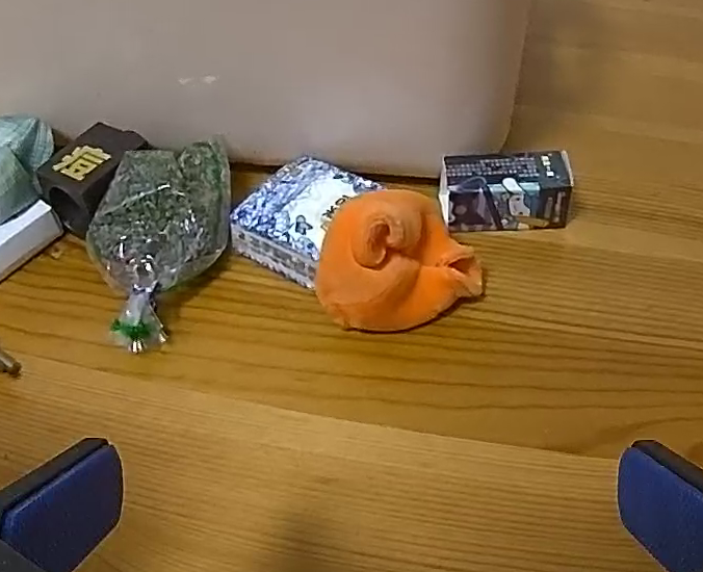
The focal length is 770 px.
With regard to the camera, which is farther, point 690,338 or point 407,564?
point 690,338

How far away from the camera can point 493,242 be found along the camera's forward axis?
0.306 meters

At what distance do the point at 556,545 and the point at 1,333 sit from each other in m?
0.219

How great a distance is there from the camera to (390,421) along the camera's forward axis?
0.828 ft

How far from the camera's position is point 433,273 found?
26.9cm

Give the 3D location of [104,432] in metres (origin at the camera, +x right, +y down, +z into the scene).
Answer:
(-0.085, 0.050, 0.254)

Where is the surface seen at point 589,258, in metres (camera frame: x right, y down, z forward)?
(0.094, -0.011, 0.299)

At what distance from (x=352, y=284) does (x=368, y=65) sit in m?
0.085

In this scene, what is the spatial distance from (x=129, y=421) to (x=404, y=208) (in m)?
0.119

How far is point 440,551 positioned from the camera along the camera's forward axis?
21.9cm

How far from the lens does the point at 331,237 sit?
10.41 inches

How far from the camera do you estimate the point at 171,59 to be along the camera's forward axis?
295 mm

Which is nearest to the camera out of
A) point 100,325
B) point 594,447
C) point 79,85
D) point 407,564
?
point 407,564

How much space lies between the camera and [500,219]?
307mm

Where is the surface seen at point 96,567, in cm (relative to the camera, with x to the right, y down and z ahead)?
(-7.9, 8.6, 21.9)

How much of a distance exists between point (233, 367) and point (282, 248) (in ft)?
0.160

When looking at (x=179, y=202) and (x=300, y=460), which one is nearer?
(x=300, y=460)

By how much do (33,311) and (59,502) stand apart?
0.684ft

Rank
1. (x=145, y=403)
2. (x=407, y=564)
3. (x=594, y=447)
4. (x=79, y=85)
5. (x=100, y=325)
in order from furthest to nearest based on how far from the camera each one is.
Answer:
(x=79, y=85), (x=100, y=325), (x=145, y=403), (x=594, y=447), (x=407, y=564)

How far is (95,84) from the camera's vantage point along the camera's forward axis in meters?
0.315

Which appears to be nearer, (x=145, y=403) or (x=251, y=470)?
(x=251, y=470)

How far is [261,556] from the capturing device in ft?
0.724

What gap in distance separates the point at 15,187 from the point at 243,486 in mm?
164
